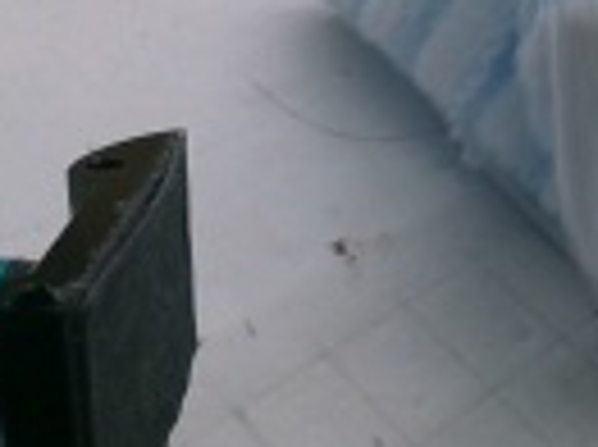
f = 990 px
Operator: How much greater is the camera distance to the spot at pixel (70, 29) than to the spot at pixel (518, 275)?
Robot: approx. 4.6cm
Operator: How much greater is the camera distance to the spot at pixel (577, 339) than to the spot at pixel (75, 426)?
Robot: approx. 11.4cm
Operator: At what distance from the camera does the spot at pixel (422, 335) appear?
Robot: approx. 18.7cm
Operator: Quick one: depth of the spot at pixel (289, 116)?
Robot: approx. 22.8cm
